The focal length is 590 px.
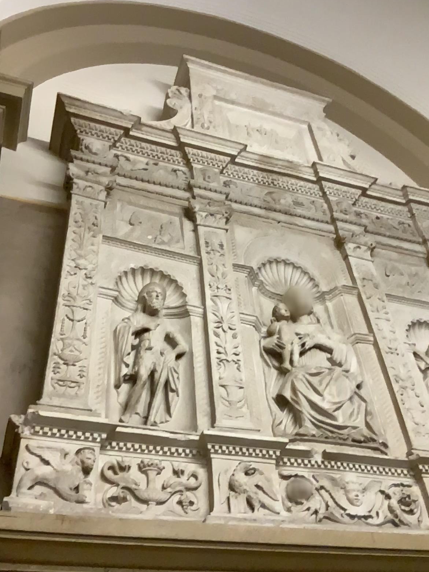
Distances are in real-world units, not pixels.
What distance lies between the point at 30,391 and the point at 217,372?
65 centimetres

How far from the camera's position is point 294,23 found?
14.2ft

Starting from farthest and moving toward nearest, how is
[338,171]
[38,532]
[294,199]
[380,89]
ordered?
[380,89] > [338,171] > [294,199] > [38,532]

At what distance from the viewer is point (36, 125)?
2933 mm

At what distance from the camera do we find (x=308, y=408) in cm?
218

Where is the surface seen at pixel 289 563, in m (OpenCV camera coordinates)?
(0.21, 0.77, 1.63)

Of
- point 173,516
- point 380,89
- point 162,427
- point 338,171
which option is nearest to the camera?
point 173,516

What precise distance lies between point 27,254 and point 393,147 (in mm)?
2943

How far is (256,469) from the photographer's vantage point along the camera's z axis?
1878 mm

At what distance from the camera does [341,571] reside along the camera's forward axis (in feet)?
5.49

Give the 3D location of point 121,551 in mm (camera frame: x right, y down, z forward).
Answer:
(-235, 672, 1493)

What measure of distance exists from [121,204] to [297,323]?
953 mm

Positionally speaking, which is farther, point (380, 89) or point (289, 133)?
point (380, 89)

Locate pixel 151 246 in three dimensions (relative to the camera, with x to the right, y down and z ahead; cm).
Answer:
(-27, -17, 258)

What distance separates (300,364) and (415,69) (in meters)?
2.89

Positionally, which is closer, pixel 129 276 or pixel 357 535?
pixel 357 535

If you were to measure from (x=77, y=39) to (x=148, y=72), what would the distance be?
561mm

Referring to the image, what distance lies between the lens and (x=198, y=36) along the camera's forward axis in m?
4.20

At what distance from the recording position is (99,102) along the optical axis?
10.2 ft

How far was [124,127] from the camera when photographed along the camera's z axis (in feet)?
9.75

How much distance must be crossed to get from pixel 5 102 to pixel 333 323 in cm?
181

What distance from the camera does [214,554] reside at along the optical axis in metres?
1.57

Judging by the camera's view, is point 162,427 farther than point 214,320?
No
